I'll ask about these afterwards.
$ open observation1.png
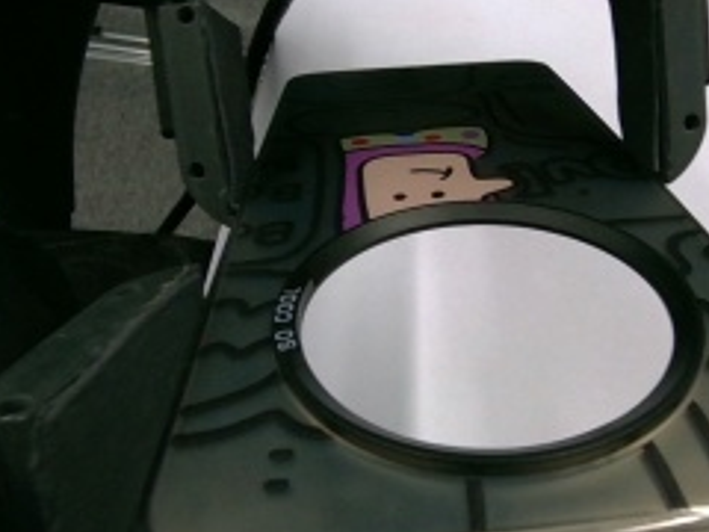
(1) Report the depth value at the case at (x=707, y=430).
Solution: 0.06 m
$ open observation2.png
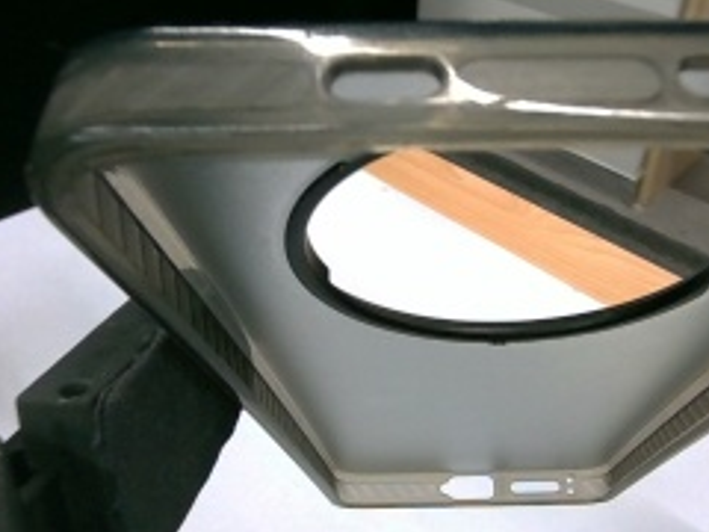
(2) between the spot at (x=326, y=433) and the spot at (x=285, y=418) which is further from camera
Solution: the spot at (x=326, y=433)
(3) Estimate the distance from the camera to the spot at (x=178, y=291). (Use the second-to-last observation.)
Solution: 0.09 m
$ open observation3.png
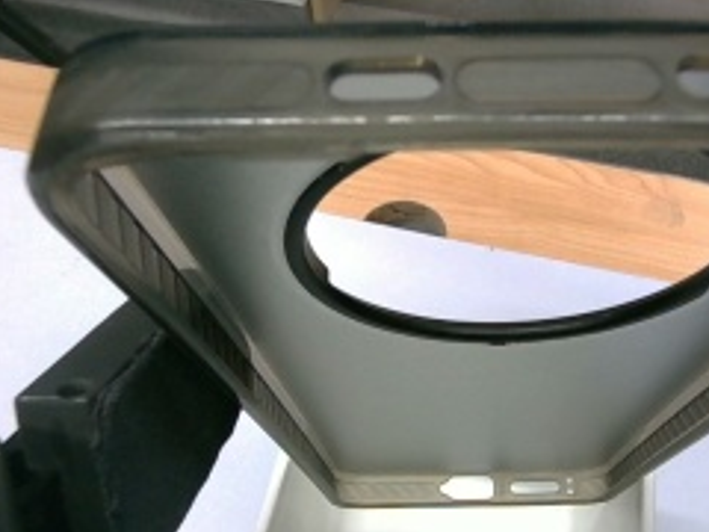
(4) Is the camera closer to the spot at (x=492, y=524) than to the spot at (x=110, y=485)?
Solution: nope
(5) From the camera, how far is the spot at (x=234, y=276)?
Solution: 0.07 m
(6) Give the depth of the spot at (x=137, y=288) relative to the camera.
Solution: 0.06 m
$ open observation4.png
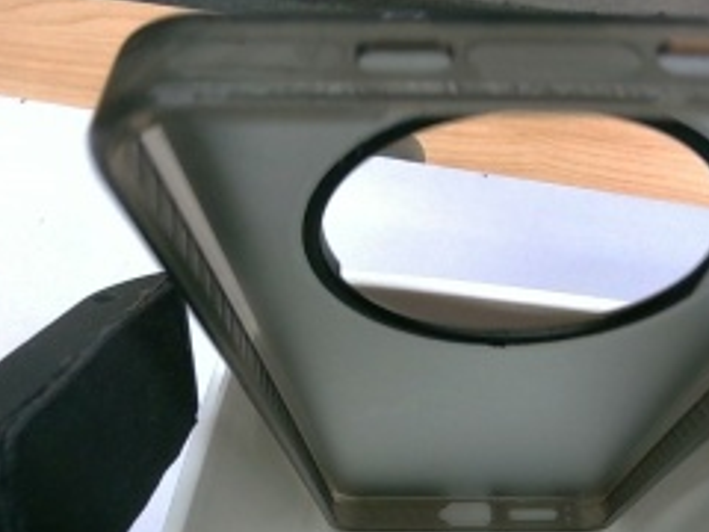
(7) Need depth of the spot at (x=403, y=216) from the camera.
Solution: 0.25 m
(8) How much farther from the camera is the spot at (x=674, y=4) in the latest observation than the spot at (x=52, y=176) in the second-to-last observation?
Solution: 1.19 m
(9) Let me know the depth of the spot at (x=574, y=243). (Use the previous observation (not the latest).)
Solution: 0.34 m
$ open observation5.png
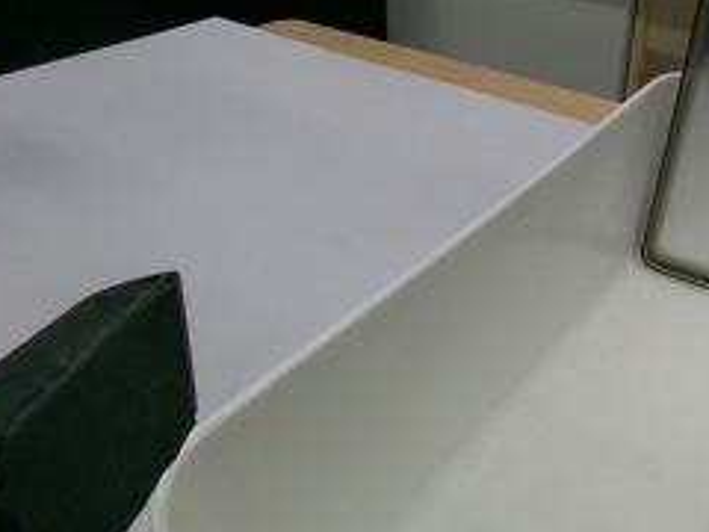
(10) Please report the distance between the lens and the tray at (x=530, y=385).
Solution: 0.25 m
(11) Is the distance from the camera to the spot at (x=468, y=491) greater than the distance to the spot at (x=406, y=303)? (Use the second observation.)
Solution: nope
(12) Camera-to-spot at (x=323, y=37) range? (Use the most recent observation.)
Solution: 0.73 m
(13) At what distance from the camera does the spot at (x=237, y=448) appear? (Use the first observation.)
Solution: 0.07 m
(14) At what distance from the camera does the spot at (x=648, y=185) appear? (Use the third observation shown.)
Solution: 0.37 m
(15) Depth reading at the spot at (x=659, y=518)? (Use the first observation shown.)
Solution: 0.06 m
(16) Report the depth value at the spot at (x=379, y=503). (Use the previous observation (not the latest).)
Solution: 0.17 m
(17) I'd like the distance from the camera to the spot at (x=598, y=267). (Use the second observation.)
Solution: 0.53 m
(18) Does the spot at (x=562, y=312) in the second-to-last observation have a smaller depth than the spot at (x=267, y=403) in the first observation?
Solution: nope
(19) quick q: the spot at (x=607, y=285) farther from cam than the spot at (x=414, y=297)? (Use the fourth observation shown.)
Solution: yep
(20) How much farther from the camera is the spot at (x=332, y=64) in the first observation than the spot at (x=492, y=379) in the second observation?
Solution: 0.26 m
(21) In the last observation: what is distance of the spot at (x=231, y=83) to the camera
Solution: 0.57 m
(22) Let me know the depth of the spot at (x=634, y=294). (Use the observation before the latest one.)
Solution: 0.22 m
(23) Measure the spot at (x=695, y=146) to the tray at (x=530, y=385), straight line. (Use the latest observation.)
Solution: 0.14 m
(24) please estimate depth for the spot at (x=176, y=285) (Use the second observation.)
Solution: 0.07 m
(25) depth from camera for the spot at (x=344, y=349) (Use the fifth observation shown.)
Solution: 0.16 m
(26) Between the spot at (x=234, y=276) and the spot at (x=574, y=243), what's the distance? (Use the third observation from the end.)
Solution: 0.30 m
